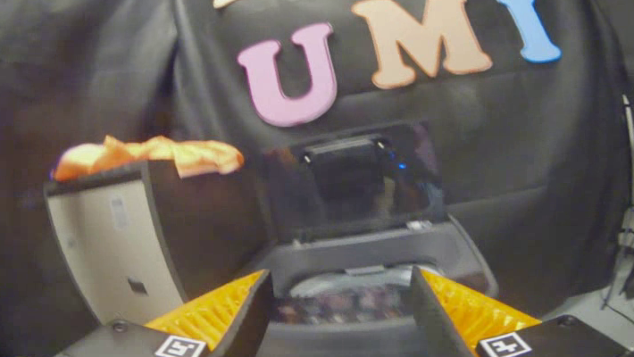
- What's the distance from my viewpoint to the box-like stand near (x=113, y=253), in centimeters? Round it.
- 33 centimeters
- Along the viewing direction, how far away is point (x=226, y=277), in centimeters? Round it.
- 41 centimeters
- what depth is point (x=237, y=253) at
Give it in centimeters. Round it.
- 47 centimeters
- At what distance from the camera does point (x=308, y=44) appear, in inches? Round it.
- 29 inches
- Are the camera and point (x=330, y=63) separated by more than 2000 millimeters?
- No
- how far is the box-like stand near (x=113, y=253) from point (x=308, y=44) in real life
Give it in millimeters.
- 731 millimeters
